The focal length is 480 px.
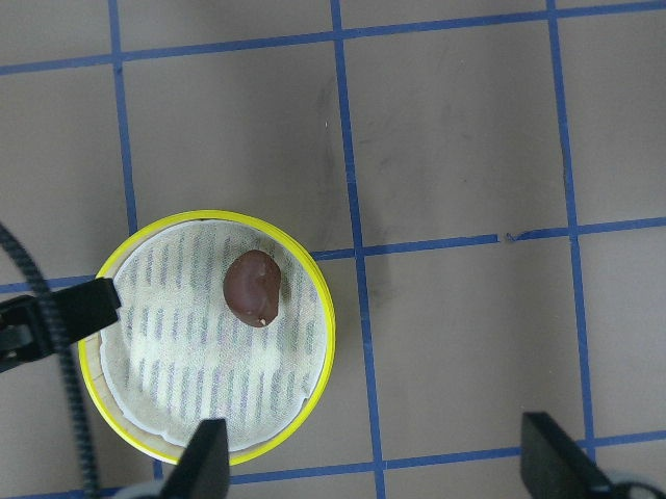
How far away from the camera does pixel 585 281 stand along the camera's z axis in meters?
0.534

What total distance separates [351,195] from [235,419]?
0.257 m

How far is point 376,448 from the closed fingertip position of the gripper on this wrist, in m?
0.412

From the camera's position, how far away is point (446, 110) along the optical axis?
20.83 inches

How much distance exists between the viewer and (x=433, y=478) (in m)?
0.537

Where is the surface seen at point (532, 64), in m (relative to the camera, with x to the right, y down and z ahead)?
(0.213, -0.200, 0.529)

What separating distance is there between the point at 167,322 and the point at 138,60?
0.292 meters

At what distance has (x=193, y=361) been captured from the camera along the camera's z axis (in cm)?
44.7

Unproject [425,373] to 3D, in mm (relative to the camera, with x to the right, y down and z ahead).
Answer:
(95, 142, 535)

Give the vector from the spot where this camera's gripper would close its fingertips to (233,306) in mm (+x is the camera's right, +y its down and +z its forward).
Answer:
(-104, -7, 264)

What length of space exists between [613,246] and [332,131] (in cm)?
33.7

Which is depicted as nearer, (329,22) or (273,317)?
(273,317)

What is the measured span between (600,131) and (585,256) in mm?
139

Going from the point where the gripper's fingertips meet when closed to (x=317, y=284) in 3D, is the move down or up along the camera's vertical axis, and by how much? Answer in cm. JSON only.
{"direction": "up", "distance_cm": 2.8}

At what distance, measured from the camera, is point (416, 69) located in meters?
0.528

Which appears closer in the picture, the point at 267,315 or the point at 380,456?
the point at 267,315

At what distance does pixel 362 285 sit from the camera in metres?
0.532

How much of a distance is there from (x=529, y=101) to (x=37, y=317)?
1.644ft

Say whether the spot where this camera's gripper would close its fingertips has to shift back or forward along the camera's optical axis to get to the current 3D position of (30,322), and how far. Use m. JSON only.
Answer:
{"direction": "forward", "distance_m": 0.096}

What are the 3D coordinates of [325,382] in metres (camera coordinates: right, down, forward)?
(-0.012, 0.117, 0.414)

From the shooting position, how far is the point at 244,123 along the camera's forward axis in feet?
1.731

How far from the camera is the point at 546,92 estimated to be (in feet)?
1.738

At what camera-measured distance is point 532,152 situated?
53.1 centimetres

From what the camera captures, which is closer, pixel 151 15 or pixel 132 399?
pixel 132 399

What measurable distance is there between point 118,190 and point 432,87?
1.192 ft
